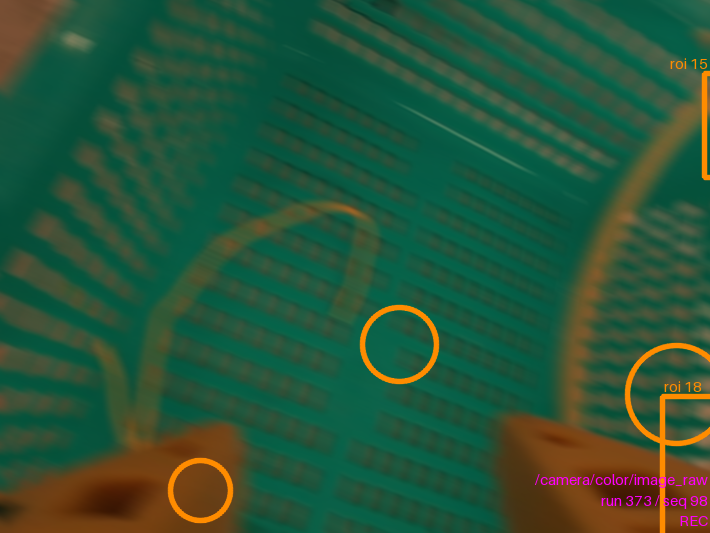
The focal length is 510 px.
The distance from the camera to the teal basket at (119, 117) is 14 centimetres.
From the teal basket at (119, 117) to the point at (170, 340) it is 10 centimetres.
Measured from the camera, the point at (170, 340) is 20 centimetres away.
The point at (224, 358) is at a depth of 20 centimetres.
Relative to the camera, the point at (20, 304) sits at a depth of 12 centimetres.
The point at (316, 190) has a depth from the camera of 23 centimetres.
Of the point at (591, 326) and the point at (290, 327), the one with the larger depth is the point at (591, 326).
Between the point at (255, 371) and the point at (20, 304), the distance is 10 centimetres.
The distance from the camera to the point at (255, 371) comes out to 21 centimetres.
